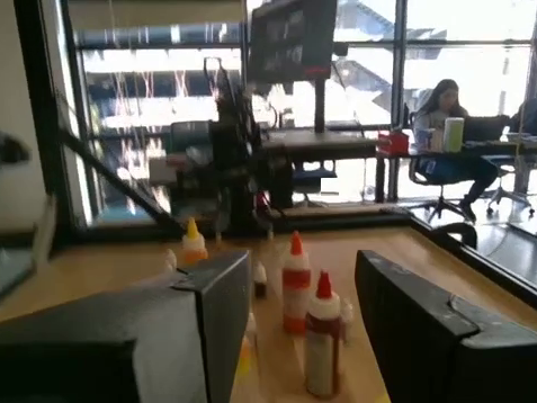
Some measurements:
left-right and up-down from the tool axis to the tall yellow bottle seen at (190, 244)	12.1 centimeters left; 16.7 centimeters down.
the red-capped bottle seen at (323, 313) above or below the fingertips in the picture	Below.
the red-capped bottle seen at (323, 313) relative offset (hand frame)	3.3 centimeters right; 14.7 centimeters down; 16.7 centimeters forward.
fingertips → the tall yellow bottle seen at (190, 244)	39.3 centimeters.
